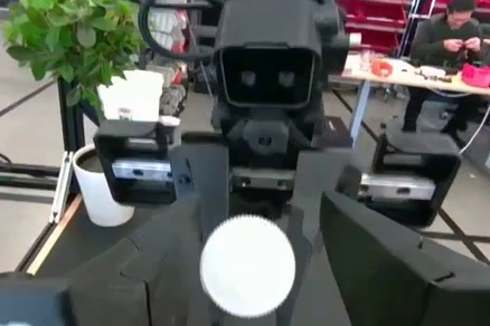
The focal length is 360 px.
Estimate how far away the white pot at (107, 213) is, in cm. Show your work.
Actual size ~ 16.7 cm
Edges: (73, 154), (119, 225)
Size in the image = sqrt((119 - 73)**2 + (225 - 154)**2) = 85 px
Distance from the camera = focal length * actual size / size in the image = 360 * 16.7 / 85 = 70.7 cm
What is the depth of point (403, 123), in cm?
351.5
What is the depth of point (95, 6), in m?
0.509
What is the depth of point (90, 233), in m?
0.708
